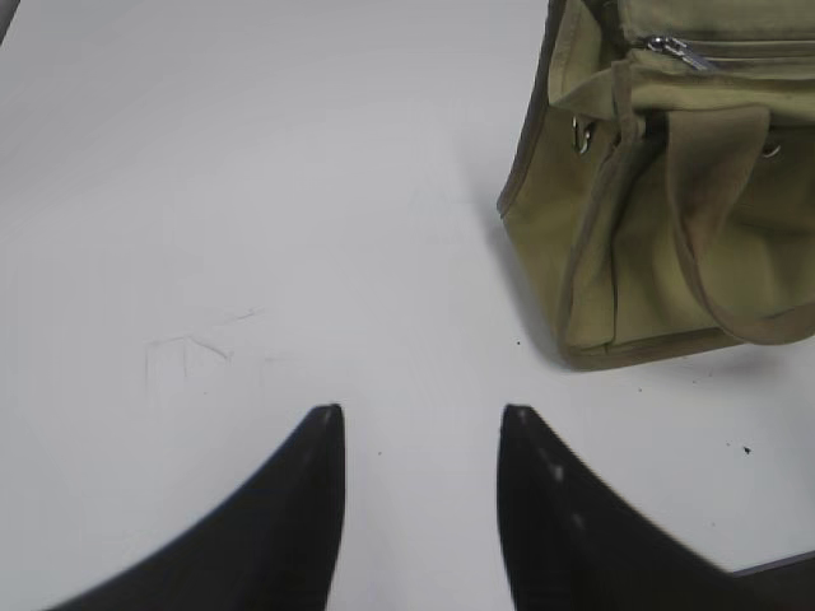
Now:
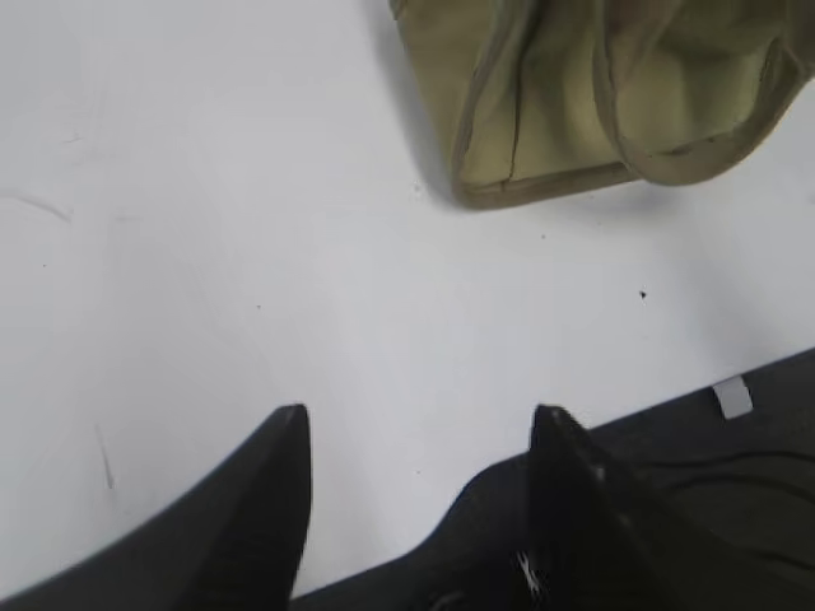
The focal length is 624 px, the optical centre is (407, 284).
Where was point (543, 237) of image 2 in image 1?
[647, 395]
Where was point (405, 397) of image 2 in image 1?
hidden
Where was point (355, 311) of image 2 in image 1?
[471, 457]
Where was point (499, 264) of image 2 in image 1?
[606, 418]
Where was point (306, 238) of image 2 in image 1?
[428, 392]
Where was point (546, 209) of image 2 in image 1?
[649, 370]
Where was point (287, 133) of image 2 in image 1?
[413, 307]
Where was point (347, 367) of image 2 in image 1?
[464, 509]
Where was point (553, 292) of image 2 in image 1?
[662, 446]
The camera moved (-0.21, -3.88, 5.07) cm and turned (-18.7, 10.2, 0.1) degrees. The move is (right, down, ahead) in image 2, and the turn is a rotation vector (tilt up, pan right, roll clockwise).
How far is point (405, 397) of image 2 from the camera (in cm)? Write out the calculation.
In image 1: hidden, so can't triangulate
Depth by eye ≈ 33.6 cm
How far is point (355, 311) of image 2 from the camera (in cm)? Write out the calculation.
In image 1: (471, 457)
Lens distortion: small
Corrected for the turn = (471, 457) rotated by (18.7, -10.2, -0.1) degrees = (358, 248)
Parallax in y = 248 − 311 = -63 px
Pixels from centre = 248 − 284 = -36 px
Depth = (focal length × move down − pixels from centre × move ahead) ÷ parallax = (624 × (-3.88) − (-36) × 5.07) ÷ (-63) = (-2421.12 − (-182.52)) ÷ (-63) = -2238.6 ÷ (-63) = 35.5 cm
